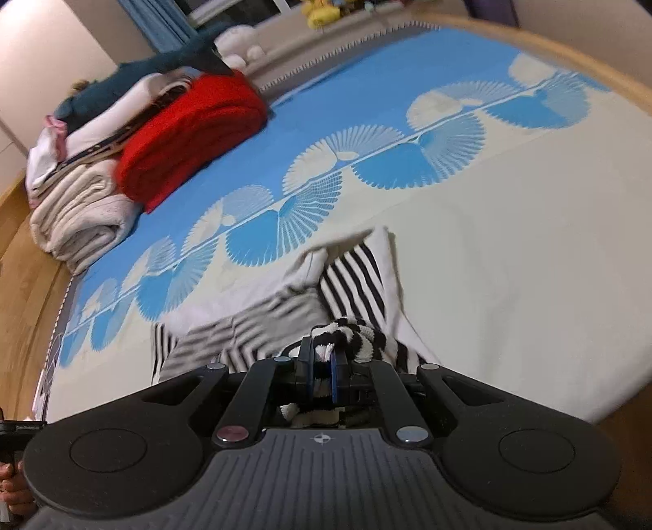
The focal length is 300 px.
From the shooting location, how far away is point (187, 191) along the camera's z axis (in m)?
0.91

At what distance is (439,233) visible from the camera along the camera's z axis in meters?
0.39

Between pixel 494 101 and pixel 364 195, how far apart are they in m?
0.36

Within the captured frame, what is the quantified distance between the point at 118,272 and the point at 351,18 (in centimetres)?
138.6

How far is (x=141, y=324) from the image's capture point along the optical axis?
606mm

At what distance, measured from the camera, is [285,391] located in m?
0.09

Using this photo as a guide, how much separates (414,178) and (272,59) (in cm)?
106.9

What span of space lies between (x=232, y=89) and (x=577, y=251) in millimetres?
1024

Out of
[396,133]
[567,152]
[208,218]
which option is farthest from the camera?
[208,218]

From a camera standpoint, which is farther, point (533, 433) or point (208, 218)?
point (208, 218)

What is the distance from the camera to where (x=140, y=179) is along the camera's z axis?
34.61 inches

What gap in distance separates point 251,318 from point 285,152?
472mm

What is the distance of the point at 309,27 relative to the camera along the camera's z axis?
1.06 metres

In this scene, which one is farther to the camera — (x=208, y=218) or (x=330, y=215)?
(x=208, y=218)

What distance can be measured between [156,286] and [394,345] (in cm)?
59.8

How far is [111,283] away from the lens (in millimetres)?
848

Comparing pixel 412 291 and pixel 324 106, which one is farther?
pixel 324 106

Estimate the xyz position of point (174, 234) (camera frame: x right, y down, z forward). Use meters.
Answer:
(-0.420, -0.113, 0.771)

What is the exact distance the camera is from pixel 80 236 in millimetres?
984

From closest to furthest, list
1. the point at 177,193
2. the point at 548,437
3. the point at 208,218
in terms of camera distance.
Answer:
the point at 548,437, the point at 208,218, the point at 177,193

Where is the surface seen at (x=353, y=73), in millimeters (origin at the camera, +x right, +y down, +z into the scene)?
(87, -663, 856)

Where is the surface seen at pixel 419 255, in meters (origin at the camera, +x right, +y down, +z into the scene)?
(0.118, -0.025, 0.380)

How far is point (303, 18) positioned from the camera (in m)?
1.10
